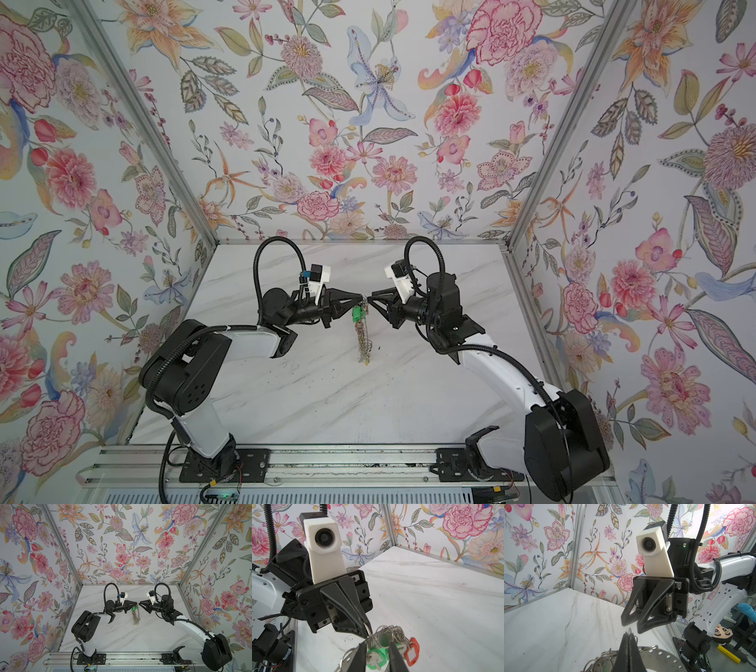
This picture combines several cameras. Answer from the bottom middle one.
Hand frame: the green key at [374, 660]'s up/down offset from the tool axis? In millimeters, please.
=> Down: 21 mm
